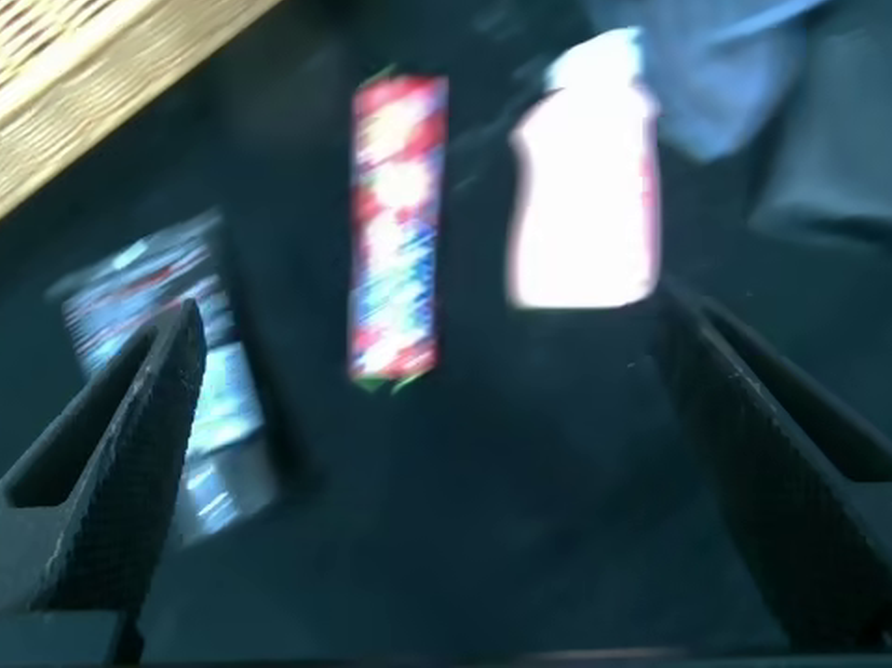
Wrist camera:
- What is the longest dimension of the candy stick at (399,226)?
- 13.4 cm
- What width must the gripper clear to close on the candy stick at (399,226)?
- 3.6 cm
- Work out how far the tube at (228,397) is from the camera's viewpoint.
- 24.8 cm
- Guess how far the candy stick at (399,226) is from the lens.
- 26.0 cm
- Depth of the pink bottle at (589,194) from the viewer?
- 25.4 cm
